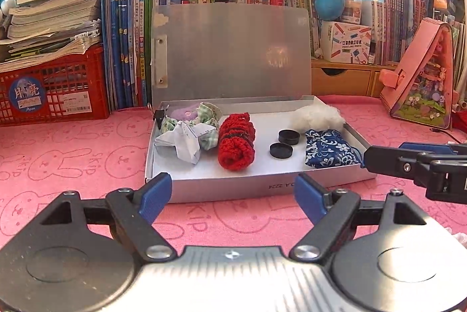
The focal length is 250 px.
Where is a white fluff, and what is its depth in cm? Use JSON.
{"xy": [317, 116], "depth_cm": 37.4}
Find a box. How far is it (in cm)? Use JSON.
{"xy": [261, 184], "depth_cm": 26.1}
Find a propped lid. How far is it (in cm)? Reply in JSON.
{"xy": [234, 52], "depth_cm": 47.3}
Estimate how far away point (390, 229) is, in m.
0.062
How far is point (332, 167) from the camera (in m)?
0.291
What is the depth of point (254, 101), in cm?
46.2
